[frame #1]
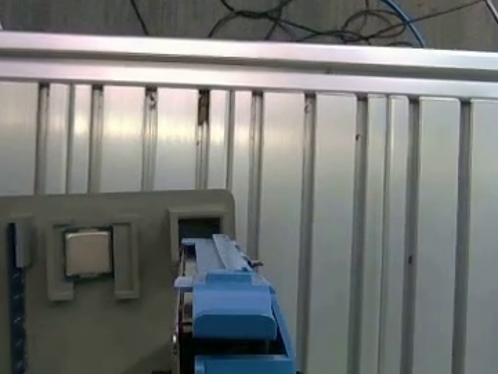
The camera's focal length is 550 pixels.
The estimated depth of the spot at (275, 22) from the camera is 50.5 inches.
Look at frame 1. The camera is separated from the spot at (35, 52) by 15.5 inches.
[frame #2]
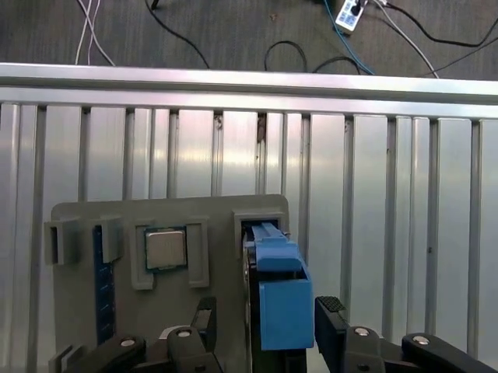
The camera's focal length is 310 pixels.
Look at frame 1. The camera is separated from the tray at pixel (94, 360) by 15.3 inches.
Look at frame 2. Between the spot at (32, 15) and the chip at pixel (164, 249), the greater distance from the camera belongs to the spot at (32, 15).
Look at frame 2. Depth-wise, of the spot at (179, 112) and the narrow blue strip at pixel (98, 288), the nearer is the narrow blue strip at pixel (98, 288).
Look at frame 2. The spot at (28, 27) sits 44.3 inches from the camera.
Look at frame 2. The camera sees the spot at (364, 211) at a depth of 11.1 inches.
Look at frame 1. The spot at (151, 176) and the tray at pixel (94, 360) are 5.5 inches apart.
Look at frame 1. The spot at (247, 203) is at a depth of 16.3 inches.
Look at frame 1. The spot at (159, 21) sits 49.1 inches from the camera.
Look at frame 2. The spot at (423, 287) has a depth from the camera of 11.1 inches.
